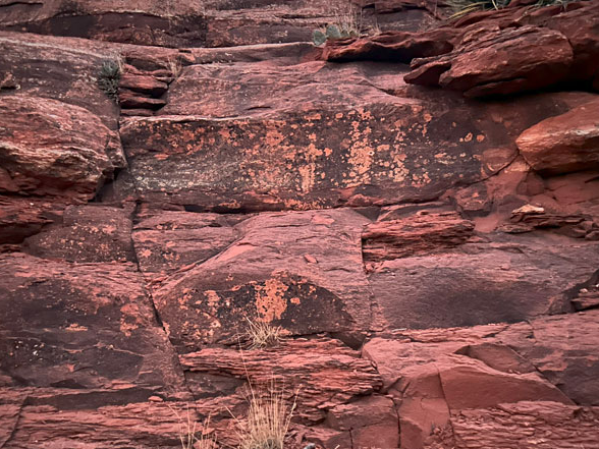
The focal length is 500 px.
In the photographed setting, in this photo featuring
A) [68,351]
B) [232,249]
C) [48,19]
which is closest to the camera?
[68,351]

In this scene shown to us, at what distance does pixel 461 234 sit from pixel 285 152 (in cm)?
210

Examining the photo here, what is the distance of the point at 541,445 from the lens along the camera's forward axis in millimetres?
3445

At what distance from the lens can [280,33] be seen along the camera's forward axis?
848 centimetres

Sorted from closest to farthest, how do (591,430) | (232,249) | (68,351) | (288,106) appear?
(591,430), (68,351), (232,249), (288,106)

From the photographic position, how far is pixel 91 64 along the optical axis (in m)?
6.54

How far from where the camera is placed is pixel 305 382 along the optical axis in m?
3.98

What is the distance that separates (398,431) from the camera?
3744 mm

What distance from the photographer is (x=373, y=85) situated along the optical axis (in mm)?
6404

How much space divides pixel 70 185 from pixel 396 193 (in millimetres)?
3540

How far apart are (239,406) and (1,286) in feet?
8.08

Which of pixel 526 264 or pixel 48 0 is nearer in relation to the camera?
pixel 526 264

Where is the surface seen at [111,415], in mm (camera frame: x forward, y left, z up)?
(3801, 1443, -1469)

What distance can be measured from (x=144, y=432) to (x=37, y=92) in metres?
4.38

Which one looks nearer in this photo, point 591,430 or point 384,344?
point 591,430

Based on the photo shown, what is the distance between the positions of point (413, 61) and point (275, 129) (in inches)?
74.7

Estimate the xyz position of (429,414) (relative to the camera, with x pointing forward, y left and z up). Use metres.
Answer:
(3.78, -0.94, -1.39)

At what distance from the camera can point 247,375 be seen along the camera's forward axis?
4061 millimetres

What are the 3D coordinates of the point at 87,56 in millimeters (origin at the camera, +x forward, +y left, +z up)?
(6679, 2908, 2301)

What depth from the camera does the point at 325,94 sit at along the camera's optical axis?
6179 mm

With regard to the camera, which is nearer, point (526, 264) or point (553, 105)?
point (526, 264)

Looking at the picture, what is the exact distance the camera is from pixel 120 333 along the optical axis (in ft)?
14.2

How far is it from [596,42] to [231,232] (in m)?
4.24
